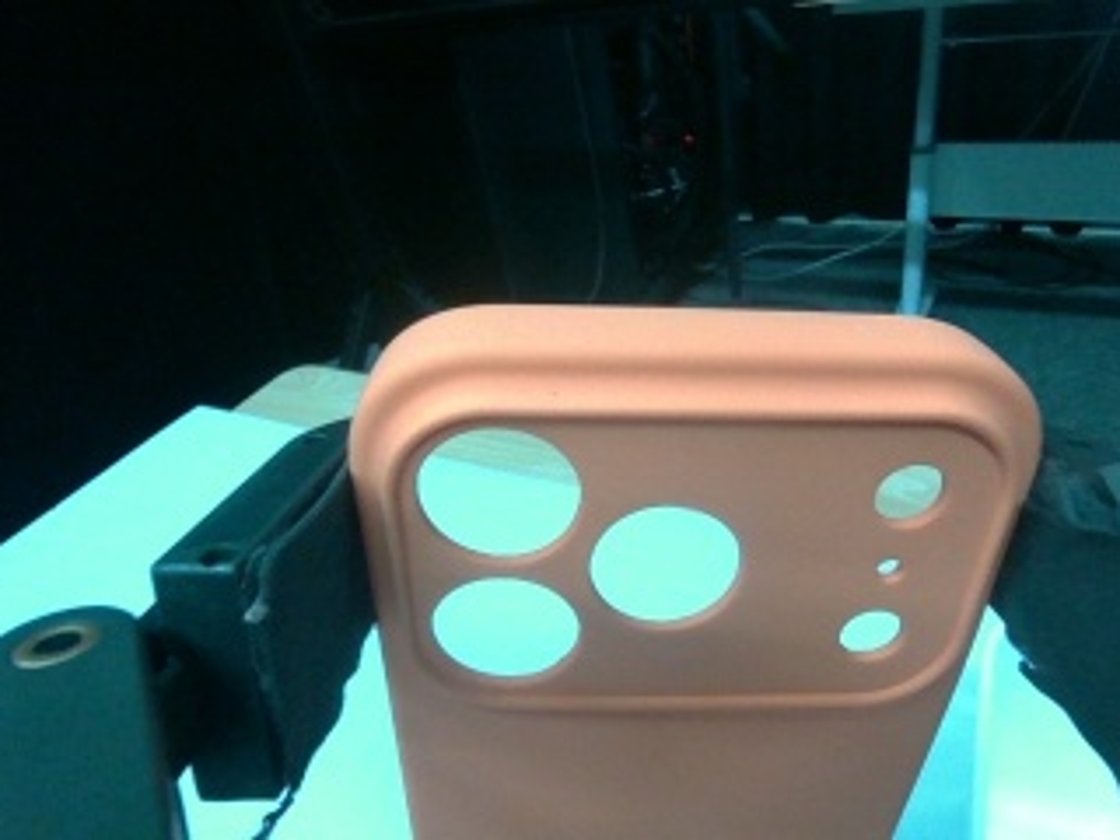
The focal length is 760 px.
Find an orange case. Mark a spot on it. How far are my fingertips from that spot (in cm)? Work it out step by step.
Where the fingertips would meet: pixel (663, 462), depth ≈ 11.2 cm
Orange case: pixel (712, 726), depth ≈ 9.3 cm
Ahead = object depth − fingertip depth = 9.3 − 11.2 = -1.9 cm
Right of the fingertips ≈ 0.4 cm
Down from the fingertips ≈ 3.1 cm
Straight-line distance = √(ahead² + right² + down²) = √((-1.9)² + 0.4² + 3.1²) = 3.7 cm
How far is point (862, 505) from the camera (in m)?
0.080
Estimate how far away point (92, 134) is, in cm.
107.9
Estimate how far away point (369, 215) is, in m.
1.475
